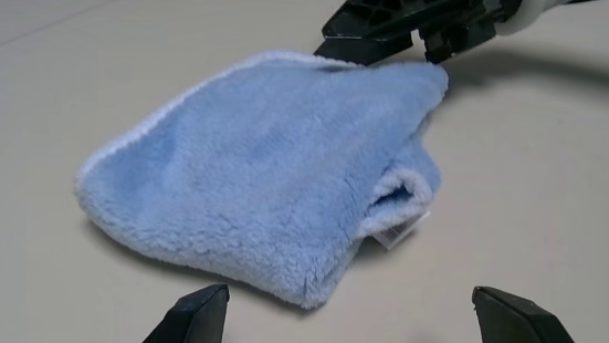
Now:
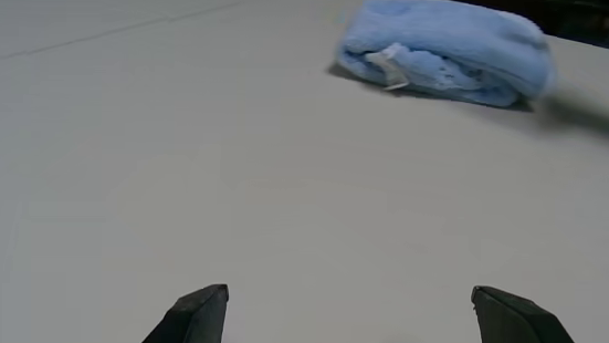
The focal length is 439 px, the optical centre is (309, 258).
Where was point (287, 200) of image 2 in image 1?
hidden
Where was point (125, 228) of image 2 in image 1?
[57, 228]
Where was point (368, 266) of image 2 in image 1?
hidden
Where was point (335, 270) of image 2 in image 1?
hidden
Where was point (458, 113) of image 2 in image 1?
hidden
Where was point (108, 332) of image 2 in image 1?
[61, 330]
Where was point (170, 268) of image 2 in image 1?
[111, 256]
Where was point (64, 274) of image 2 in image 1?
[5, 286]
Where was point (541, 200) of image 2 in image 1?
[462, 113]
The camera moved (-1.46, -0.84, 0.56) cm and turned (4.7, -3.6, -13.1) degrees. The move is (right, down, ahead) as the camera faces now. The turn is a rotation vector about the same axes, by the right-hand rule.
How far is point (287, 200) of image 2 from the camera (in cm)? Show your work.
Same point in image 1: hidden, so can't triangulate
Estimated depth ~ 25.5 cm
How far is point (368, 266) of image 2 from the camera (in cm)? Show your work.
Same point in image 1: hidden, so can't triangulate
Estimated depth ~ 22.1 cm
